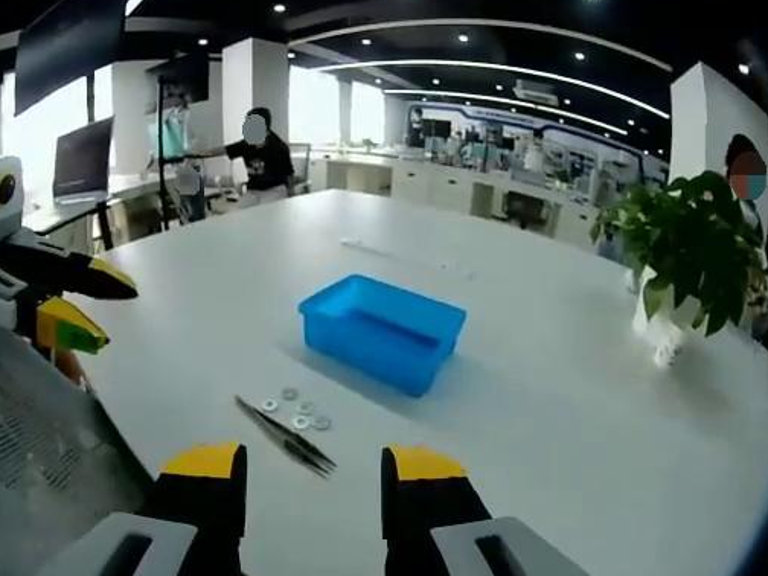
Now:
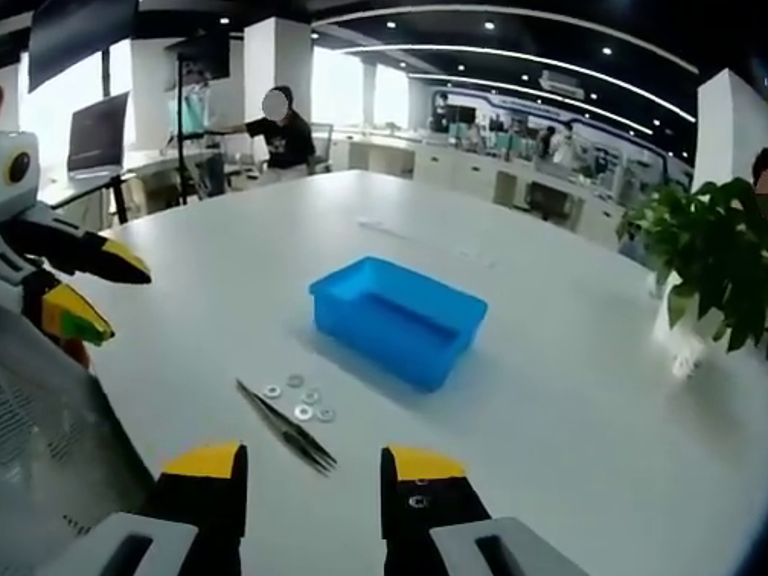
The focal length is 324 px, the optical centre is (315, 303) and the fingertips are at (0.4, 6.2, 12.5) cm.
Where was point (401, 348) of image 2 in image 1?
[388, 358]
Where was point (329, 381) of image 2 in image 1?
[322, 392]
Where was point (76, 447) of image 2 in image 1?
[83, 468]
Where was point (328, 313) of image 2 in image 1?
[317, 330]
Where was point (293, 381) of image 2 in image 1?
[287, 394]
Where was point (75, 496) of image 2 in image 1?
[81, 515]
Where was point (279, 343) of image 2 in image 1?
[269, 358]
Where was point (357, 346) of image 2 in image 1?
[346, 359]
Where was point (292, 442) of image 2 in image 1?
[292, 450]
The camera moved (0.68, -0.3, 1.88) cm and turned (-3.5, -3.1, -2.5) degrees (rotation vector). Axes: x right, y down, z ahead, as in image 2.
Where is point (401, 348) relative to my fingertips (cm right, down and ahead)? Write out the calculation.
Same point in image 1: (388, 358)
Lens distortion: small
With the camera's turn undone = (388, 358) rotated by (3.5, 3.1, 2.5) degrees = (404, 342)
Parallax in y = 342 - 348 = -6 px, too small to triangulate
Estimated depth ~ 28.9 cm
Right of the camera ~ 7.9 cm
Down from the camera ~ 4.1 cm
From the fingertips = (right, down, depth) - fingertips = (7.9, 4.1, 28.9) - (0.4, 6.2, 12.5) = (7.5, -2.1, 16.4) cm
Between the fingers? no
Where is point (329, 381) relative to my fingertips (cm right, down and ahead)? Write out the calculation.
Same point in image 1: (322, 392)
Lens distortion: small
With the camera's turn undone = (322, 392) rotated by (3.5, 3.1, 2.5) degrees = (336, 372)
Parallax in y = 372 - 381 = -9 px, too small to triangulate
Estimated depth ~ 29.9 cm
Right of the camera ~ 1.3 cm
Down from the camera ~ 7.4 cm
From the fingertips = (right, down, depth) - fingertips = (1.3, 7.4, 29.9) - (0.4, 6.2, 12.5) = (0.9, 1.2, 17.4) cm
Between the fingers? no
